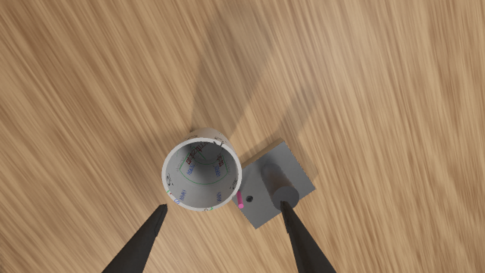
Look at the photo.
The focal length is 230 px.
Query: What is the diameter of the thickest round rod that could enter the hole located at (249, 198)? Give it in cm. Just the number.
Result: 0.9
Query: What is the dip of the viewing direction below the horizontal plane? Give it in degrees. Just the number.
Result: 74
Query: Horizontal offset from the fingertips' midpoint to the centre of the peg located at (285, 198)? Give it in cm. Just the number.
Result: 6.1
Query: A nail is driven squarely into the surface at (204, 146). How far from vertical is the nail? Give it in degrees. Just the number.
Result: 0
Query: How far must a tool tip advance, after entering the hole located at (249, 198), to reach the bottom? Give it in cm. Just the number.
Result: 1.0
